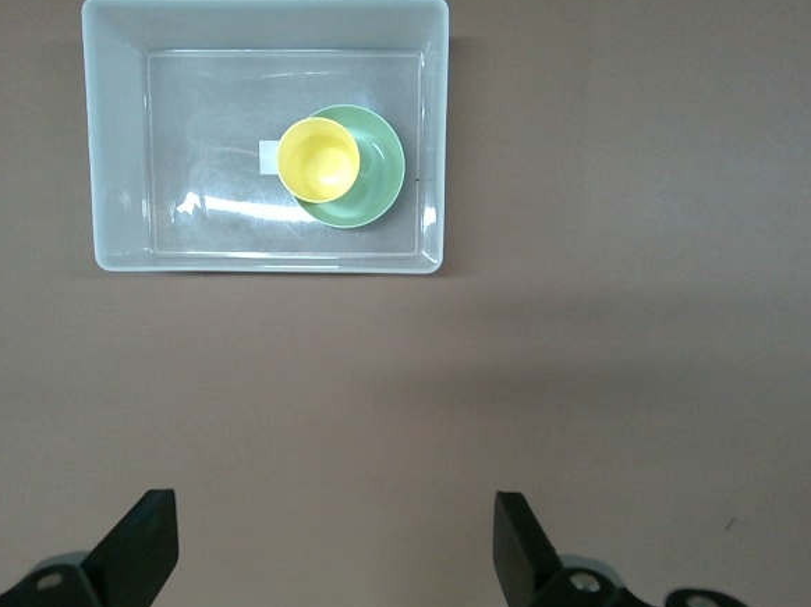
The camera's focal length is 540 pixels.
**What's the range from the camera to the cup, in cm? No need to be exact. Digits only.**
52

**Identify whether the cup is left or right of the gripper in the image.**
left

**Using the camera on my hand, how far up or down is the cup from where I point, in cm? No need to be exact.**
up by 19

